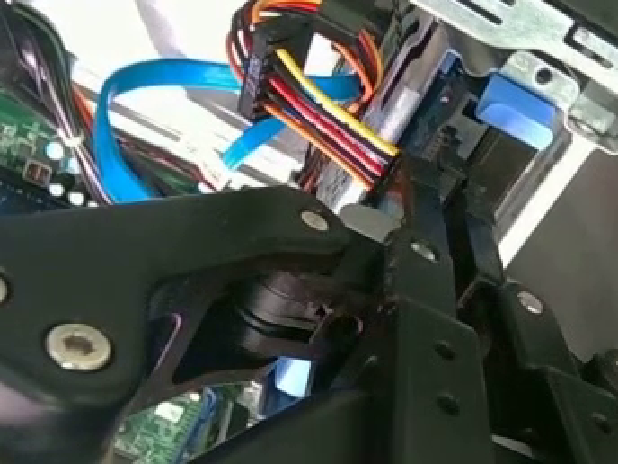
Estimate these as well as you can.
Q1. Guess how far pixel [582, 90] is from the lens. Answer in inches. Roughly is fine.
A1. 6 inches

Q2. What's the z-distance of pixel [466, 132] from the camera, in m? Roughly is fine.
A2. 0.16 metres

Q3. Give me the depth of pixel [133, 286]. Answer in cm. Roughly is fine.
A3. 8 centimetres

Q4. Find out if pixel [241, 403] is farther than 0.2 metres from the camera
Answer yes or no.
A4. yes

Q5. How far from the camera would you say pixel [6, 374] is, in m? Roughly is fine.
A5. 0.07 metres

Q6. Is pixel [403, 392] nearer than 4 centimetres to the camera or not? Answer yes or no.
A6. no

